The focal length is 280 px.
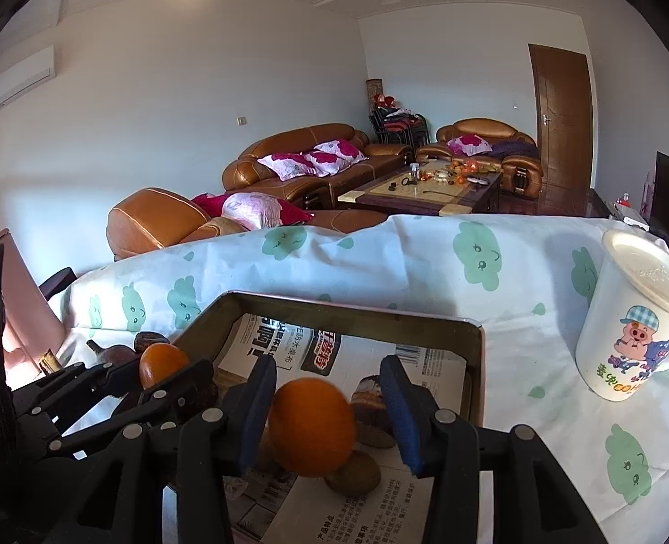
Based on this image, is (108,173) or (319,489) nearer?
(319,489)

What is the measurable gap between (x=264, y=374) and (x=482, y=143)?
11.696 feet

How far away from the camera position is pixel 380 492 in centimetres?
11.1

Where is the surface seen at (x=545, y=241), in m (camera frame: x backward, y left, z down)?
(-0.202, -0.196, -0.032)

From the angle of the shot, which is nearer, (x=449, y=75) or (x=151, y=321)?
(x=151, y=321)

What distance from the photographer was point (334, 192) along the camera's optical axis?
7.364 ft

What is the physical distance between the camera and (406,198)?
1.474 m

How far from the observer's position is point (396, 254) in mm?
224

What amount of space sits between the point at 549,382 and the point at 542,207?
3188 mm

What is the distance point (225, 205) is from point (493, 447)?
4.682 feet

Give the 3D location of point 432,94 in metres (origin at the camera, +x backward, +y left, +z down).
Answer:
(-3.358, -1.463, -2.673)

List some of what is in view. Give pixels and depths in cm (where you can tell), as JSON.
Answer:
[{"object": "metal tray", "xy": [351, 311], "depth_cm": 18.2}, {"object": "large orange", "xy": [312, 427], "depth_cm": 9.2}, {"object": "lidded cartoon mug", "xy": [632, 327]}, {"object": "small brown fruit", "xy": [354, 477], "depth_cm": 10.7}]

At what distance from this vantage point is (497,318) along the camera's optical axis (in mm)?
200

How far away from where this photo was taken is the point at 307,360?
0.655ft

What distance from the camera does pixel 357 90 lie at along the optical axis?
3649mm

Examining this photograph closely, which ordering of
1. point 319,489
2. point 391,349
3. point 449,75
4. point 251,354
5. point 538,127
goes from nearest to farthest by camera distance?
point 319,489
point 391,349
point 251,354
point 538,127
point 449,75

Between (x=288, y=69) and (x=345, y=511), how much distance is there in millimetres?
3657

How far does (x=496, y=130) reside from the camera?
282.9 cm
